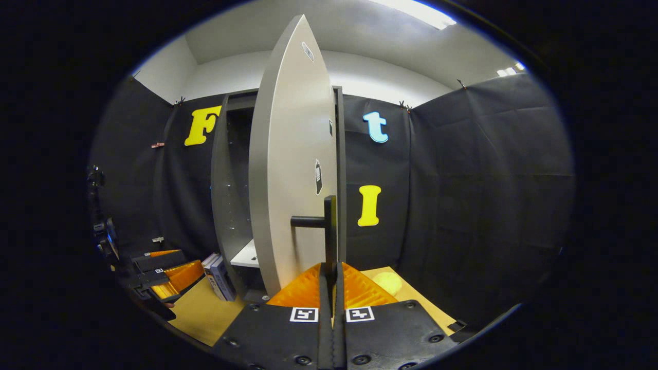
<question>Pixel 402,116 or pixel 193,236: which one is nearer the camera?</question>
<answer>Pixel 193,236.</answer>
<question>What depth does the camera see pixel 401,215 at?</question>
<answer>43.0 inches.</answer>
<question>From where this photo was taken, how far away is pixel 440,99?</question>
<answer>29.9 inches.</answer>
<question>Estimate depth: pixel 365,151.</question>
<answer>39.6 inches.</answer>
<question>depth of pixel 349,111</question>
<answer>38.5 inches.</answer>
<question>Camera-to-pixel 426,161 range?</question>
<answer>37.9 inches.</answer>
